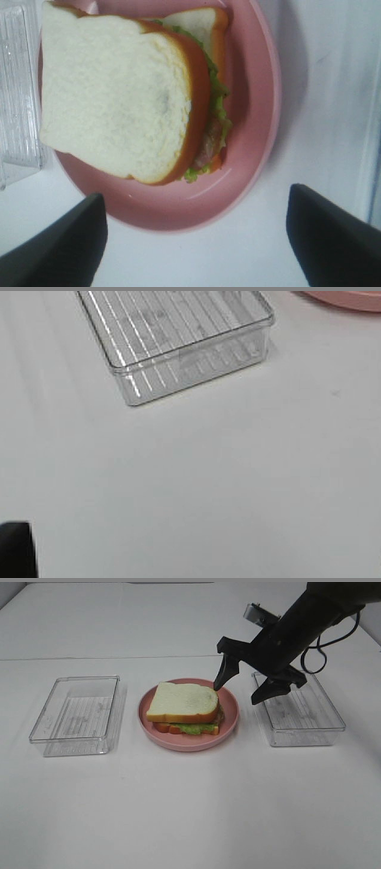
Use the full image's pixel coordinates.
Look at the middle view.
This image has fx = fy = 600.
Q1. Please identify which of the surface at <347, 423> and the surface at <239, 313> is nearest the camera.
A1. the surface at <347, 423>

Q2. Please identify which of the surface at <260, 367> and the surface at <145, 539> is nearest the camera.
A2. the surface at <145, 539>

Q3. Please identify which of the surface at <53, 525> and the plate at <377, 294> is nearest the camera.
A3. the surface at <53, 525>

Q4. Please identify which of the surface at <63, 551> and the surface at <21, 311> is nearest the camera.
A4. the surface at <63, 551>

Q5. Measure the straight-line distance from the plate at <377, 294> to the surface at <145, 539>. Answer in centimeters.
A5. Roughly 27.7cm.

Q6. Please estimate how far the surface at <63, 551> lies from the surface at <21, 311>. Answer in centimeters.
A6. Straight line: 25.2cm.

